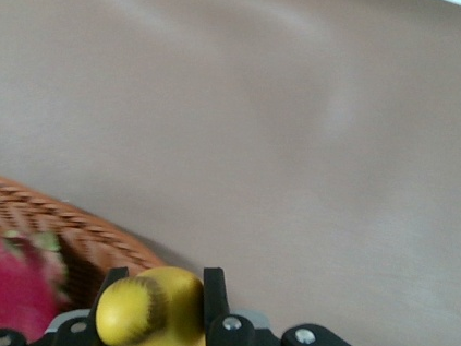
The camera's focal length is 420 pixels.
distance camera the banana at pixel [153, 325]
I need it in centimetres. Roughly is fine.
~12 centimetres
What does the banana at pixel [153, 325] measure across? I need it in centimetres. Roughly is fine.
~2 centimetres
